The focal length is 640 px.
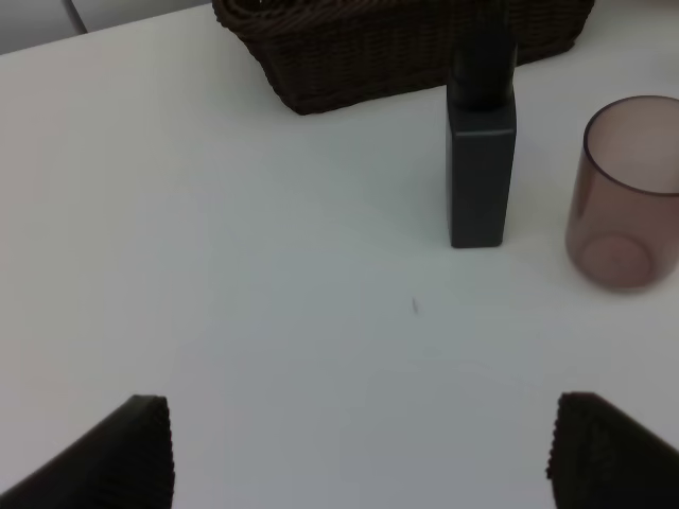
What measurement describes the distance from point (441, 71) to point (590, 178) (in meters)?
0.207

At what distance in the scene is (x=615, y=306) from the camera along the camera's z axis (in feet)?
1.277

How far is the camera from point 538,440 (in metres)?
0.349

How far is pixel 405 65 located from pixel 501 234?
6.42 inches

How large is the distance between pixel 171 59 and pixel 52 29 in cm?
16.3

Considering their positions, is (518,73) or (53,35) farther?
(53,35)

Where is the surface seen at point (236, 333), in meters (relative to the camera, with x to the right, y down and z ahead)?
(-0.065, 0.052, 0.408)

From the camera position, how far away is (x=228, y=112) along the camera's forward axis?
526 mm

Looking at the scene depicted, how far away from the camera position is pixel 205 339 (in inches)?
16.05

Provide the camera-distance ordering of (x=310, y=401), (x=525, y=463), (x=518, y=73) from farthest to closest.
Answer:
1. (x=518, y=73)
2. (x=310, y=401)
3. (x=525, y=463)

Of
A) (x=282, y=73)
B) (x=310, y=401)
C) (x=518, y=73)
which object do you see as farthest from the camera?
(x=518, y=73)

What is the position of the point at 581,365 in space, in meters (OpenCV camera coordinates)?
(0.138, 0.065, 0.371)

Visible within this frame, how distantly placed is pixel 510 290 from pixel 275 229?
0.164 meters

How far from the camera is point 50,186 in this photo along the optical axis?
19.65 inches

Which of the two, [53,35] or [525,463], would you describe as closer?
[525,463]

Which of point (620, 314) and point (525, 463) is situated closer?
point (525, 463)

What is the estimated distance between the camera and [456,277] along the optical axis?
1.358ft

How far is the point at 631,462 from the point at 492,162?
0.281 metres

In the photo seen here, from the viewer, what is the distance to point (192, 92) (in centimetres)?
54.4

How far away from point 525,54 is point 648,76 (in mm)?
93

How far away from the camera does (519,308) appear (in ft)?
1.300

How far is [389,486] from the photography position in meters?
0.344

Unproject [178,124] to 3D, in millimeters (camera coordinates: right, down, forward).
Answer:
(-129, -102, 524)
